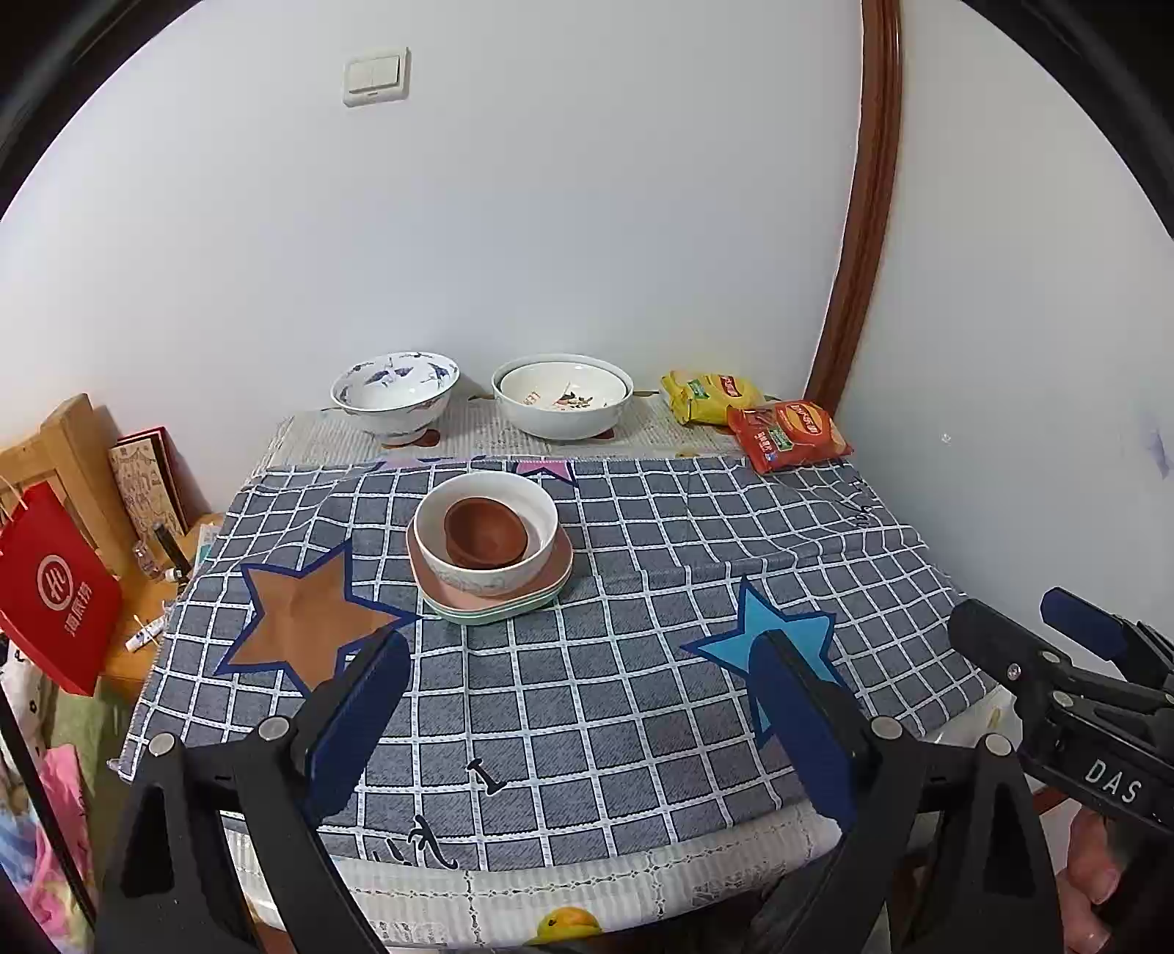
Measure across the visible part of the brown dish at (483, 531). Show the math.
Actual size ≈ 7.2 cm
Edge pixels: (445, 533), (527, 533)
Size in the image = 527 − 445 = 82 px
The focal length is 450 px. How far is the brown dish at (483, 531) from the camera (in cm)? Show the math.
Distance = focal length × actual size / size in the image = 450 × 7.2 / 82 = 39.5 cm
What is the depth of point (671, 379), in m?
0.69
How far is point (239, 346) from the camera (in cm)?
53.6
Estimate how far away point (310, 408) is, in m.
0.64
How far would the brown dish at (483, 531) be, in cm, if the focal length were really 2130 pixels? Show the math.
Distance = focal length × actual size / size in the image = 2130 × 7.2 / 82 = 187.0 cm
